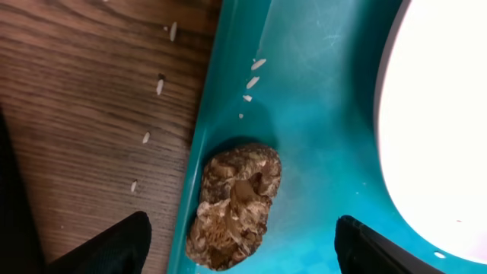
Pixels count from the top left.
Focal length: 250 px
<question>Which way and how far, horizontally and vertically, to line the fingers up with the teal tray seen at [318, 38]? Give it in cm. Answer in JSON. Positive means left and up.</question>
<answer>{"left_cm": -3.1, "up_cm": 6.4}</answer>
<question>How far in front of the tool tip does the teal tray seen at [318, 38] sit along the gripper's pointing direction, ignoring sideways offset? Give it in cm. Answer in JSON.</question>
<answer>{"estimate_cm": 3.8}</answer>
